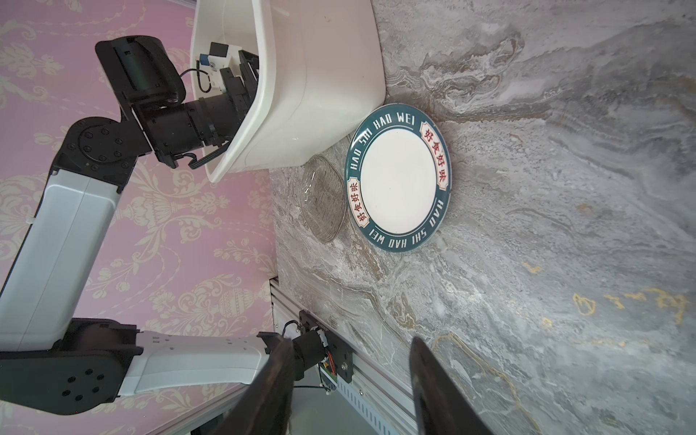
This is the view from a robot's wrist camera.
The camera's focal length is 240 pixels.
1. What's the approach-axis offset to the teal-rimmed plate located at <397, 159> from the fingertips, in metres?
0.261 metres
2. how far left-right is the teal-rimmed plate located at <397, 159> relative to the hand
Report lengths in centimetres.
right 6.8 centimetres
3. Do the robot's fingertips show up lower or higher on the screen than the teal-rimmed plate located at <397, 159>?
lower
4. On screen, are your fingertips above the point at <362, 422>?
yes
